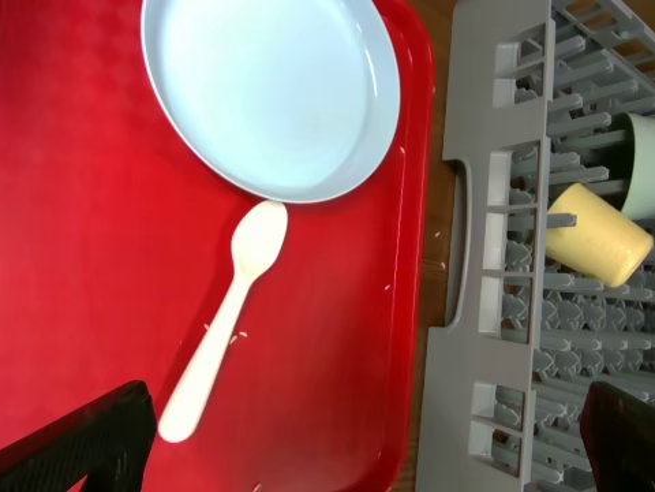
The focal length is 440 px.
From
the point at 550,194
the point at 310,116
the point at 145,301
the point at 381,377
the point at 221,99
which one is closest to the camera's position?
the point at 145,301

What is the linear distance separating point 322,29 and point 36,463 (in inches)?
13.04

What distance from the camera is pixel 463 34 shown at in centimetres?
39.9

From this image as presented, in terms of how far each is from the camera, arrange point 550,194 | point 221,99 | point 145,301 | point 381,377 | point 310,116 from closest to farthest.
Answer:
point 145,301
point 221,99
point 310,116
point 381,377
point 550,194

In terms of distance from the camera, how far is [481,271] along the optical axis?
1.147ft

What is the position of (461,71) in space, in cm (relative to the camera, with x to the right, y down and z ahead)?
(12.3, -15.9, 39.4)

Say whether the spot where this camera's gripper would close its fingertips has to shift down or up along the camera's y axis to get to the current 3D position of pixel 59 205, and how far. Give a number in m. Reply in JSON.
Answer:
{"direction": "up", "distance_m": 0.056}

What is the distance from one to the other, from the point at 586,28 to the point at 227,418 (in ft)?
1.559

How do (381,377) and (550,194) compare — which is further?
(550,194)

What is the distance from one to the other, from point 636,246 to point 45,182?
16.86 inches

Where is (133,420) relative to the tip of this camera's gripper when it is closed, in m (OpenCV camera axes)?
(-0.047, 0.001, -0.003)

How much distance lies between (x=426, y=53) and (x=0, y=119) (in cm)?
30.1

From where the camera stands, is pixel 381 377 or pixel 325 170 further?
pixel 381 377

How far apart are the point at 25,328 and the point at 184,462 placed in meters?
0.119

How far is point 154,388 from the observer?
27.2 centimetres

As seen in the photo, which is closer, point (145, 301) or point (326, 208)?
point (145, 301)

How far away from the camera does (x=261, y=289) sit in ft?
1.007

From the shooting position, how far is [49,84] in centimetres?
25.1

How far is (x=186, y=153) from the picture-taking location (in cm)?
28.5

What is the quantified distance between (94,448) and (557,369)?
0.439m

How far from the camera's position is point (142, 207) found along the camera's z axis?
272 millimetres

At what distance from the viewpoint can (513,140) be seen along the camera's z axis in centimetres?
33.9

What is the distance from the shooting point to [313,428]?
325 millimetres

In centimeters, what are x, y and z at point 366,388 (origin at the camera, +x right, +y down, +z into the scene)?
(3.2, 11.3, 35.0)

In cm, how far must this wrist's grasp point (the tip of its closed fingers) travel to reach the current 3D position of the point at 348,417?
26.5

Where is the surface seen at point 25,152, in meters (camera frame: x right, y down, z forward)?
(-0.155, -0.048, 0.244)

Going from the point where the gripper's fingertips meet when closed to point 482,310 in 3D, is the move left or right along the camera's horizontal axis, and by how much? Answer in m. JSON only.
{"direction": "right", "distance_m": 0.116}
